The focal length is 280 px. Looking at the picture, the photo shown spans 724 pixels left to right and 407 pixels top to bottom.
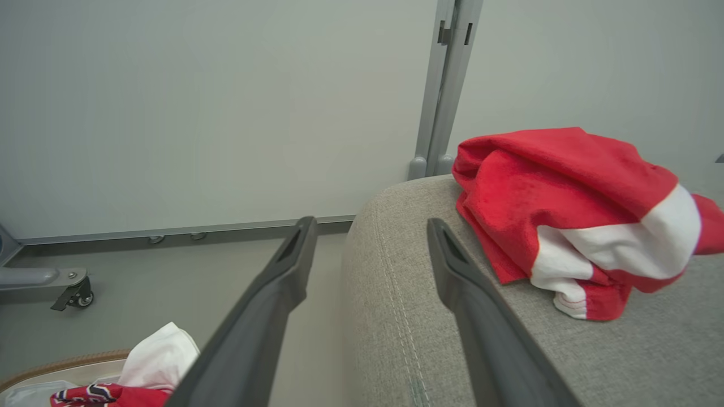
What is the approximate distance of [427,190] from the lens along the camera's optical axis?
0.332m

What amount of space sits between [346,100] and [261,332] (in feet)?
1.685

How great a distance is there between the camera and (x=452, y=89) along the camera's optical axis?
1.788ft

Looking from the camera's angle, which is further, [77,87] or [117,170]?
[117,170]

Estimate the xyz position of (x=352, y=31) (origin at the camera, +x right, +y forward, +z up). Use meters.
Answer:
(-0.017, 0.461, 0.288)

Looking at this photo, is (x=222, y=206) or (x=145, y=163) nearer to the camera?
(x=145, y=163)

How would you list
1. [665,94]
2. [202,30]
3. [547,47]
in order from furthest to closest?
[665,94] → [547,47] → [202,30]

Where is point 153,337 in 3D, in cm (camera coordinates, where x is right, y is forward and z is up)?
(-28.3, 36.4, -18.3)

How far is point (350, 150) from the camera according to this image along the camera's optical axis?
593 millimetres

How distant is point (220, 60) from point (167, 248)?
501mm

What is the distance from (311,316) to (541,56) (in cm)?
68.4

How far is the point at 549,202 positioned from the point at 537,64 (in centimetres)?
48.6

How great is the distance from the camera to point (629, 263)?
16.7cm

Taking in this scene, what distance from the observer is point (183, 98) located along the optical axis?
0.480 m

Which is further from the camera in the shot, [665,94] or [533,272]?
[665,94]

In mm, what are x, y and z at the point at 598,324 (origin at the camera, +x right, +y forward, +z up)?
(159, 181, -83)

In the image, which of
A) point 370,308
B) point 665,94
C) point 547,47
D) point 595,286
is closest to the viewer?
point 595,286

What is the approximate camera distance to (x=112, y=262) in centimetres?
65.3

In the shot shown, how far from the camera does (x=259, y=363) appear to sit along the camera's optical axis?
64 mm

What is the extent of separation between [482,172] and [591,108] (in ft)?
1.926

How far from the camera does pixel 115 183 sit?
21.82 inches

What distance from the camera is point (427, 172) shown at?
25.73 inches

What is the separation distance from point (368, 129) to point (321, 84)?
0.128 m
